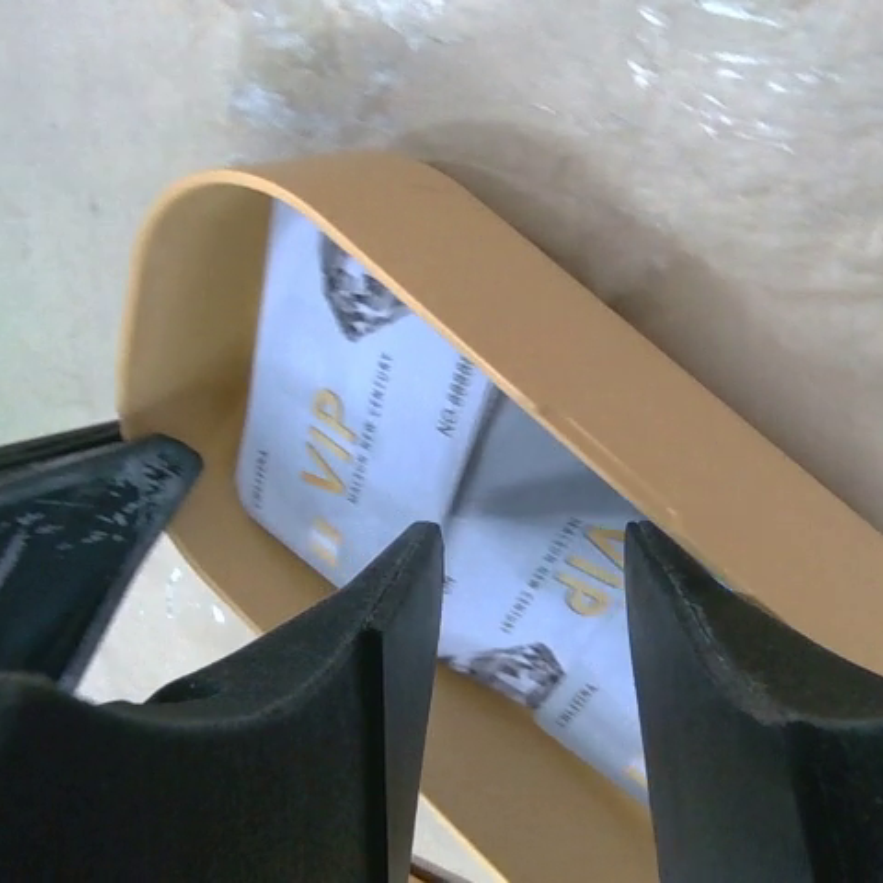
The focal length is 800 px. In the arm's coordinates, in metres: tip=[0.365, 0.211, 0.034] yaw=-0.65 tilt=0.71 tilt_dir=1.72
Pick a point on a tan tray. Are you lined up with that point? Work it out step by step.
Tan tray: at (712, 482)
Going straight down, the gripper lands at: (541, 528)
Gap right in the image ≈ 0.035 m
Gap up in the image ≈ 0.022 m
Image right, in the arm's axes = (cos(yaw), sin(yaw)) = (cos(-0.65), sin(-0.65)) = (0.796, -0.605)
Image up, in the arm's axes = (-sin(yaw), cos(yaw)) = (0.605, 0.796)
Move = gap right * image right + gap up * image up = 0.035 * (0.796, -0.605) + 0.022 * (0.605, 0.796) = (0.041, -0.004) m
Target = tip + move = (0.365, 0.211) + (0.041, -0.004) = (0.406, 0.207) m
Distance to move = sqrt(0.041^2 + (-0.004)^2) = 0.041 m
Lined up (within 0.02 m)? 0.041 >= 0.02, so no
